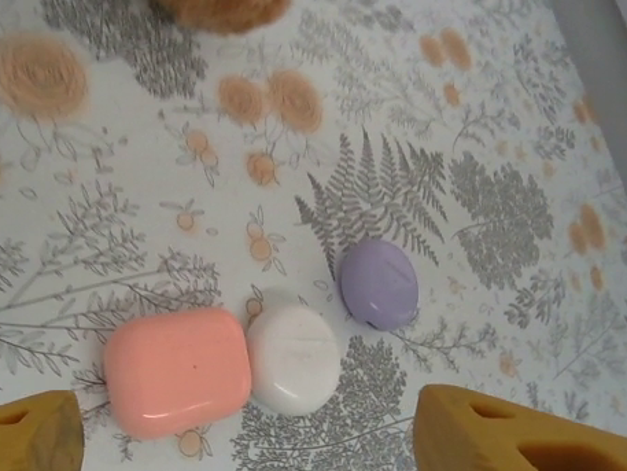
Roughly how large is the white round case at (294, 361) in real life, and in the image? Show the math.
Real size ≈ 4.7 cm
Edge pixels: (294, 305), (294, 415)
Apparent size = 415 − 305 = 110 px
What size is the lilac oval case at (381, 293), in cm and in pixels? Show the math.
Real size ≈ 4.9 cm
Edge pixels: (360, 241), (396, 329)
Apparent size = √((396 − 360)² + (329 − 241)²) = 95 px
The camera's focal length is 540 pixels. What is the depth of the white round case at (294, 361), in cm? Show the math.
Distance = focal length × real size ÷ apparent size = 540 × 4.7 ÷ 110 = 23.1 cm
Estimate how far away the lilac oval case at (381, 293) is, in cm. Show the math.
Distance = focal length × real size ÷ apparent size = 540 × 4.9 ÷ 95 = 27.9 cm
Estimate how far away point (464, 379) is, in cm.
33.0
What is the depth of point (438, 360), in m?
0.32
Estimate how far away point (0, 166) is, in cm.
20.7
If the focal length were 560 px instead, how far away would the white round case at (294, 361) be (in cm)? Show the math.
Distance = focal length × real size ÷ apparent size = 560 × 4.7 ÷ 110 = 23.9 cm
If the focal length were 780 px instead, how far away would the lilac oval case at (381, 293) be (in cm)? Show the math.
Distance = focal length × real size ÷ apparent size = 780 × 4.9 ÷ 95 = 40.2 cm
